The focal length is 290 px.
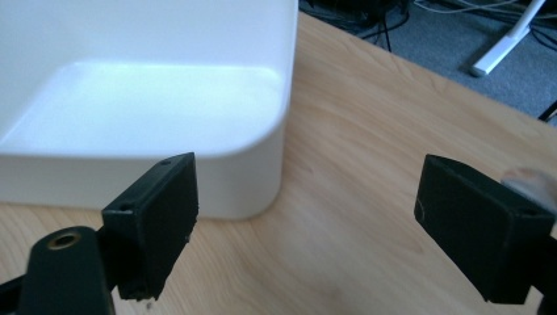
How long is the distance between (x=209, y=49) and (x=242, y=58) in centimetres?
3.7

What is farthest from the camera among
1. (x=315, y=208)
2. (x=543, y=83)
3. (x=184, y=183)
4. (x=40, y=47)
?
(x=543, y=83)

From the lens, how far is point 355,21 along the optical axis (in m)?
1.470

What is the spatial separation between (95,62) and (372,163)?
326 millimetres

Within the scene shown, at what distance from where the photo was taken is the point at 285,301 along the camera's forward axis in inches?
6.97

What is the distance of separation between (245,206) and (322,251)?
6.1 cm

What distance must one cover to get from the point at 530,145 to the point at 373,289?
19.7 centimetres

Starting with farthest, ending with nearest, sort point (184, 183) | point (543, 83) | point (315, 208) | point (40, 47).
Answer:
point (543, 83), point (40, 47), point (315, 208), point (184, 183)

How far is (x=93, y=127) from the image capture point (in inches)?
10.65

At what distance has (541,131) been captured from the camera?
0.838ft

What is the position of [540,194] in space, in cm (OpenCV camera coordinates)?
(21.0, 3.0, 22.7)

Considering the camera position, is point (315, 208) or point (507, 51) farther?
point (507, 51)

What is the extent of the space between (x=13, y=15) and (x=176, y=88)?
0.159 meters

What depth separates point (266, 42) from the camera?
11.70 inches

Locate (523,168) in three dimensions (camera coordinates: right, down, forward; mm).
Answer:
(202, 9, 233)

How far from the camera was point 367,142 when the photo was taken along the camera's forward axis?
252mm

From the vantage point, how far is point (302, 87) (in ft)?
0.980

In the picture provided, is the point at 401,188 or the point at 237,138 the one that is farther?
the point at 237,138

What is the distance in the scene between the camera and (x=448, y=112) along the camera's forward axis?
0.896ft

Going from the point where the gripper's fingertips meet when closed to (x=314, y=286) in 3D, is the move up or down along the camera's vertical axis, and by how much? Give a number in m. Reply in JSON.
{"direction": "down", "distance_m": 0.076}

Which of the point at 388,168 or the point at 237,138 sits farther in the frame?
the point at 237,138

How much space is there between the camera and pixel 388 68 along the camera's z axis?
0.314 m

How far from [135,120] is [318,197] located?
7.48 inches

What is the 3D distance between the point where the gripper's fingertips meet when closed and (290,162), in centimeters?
12.8

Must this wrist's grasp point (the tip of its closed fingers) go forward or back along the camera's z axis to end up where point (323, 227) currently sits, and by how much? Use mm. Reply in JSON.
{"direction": "forward", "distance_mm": 92}

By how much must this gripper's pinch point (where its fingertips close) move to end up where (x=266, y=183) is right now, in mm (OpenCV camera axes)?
(-17, 10, 75)

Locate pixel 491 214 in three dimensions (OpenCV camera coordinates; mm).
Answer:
(51, 14, 67)
